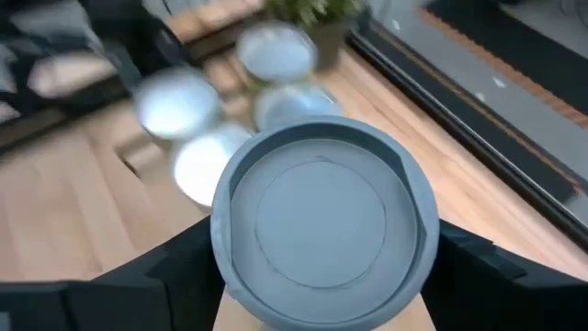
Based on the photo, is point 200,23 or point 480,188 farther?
point 200,23

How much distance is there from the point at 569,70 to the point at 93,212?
247.3 centimetres

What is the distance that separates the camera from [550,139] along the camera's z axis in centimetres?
152.2

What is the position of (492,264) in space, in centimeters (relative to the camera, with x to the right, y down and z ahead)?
(4.4, 2.1, 6.4)

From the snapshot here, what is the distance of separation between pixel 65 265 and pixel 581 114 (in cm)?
228.4

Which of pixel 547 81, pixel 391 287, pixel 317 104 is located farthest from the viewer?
pixel 547 81

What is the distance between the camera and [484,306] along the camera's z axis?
0.215ft

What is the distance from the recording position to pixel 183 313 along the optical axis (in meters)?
0.067

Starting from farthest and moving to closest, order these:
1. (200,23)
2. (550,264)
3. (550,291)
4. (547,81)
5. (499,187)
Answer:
(547,81)
(200,23)
(499,187)
(550,264)
(550,291)

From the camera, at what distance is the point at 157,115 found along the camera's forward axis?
0.780ft

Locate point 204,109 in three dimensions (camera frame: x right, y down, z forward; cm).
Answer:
(-7.0, -4.7, 23.9)

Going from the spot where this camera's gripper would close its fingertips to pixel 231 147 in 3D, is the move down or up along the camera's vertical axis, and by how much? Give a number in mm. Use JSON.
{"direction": "up", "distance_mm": 34}

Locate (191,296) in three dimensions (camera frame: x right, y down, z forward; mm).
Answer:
(-24, 31, 70)

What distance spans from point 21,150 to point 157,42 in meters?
0.303

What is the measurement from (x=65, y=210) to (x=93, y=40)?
0.282 m

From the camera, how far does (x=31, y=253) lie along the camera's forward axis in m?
0.425

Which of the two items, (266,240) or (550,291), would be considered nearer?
(550,291)

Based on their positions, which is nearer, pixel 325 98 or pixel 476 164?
pixel 325 98

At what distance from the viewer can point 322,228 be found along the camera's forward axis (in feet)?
0.284

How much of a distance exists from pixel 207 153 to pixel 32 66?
0.829ft

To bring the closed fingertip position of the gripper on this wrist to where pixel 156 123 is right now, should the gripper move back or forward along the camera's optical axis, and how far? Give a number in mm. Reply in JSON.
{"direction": "forward", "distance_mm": 125}

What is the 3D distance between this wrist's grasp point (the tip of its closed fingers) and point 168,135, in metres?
0.165

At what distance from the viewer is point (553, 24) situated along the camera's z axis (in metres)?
1.989

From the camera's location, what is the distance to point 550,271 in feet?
0.203

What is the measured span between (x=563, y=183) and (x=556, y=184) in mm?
17

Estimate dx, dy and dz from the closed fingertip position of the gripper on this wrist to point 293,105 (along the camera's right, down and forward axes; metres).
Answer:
(-0.009, -0.071, 0.141)

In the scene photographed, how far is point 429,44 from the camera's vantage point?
189.9 centimetres
